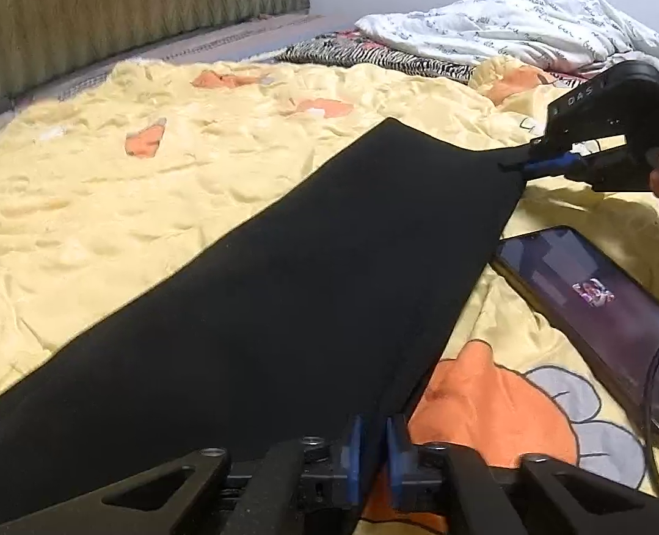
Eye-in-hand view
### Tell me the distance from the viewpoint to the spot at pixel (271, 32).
136.1 cm

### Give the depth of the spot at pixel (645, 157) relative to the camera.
22.6 cm

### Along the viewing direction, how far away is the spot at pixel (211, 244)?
28.1 cm

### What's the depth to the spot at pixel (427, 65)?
77.9 cm

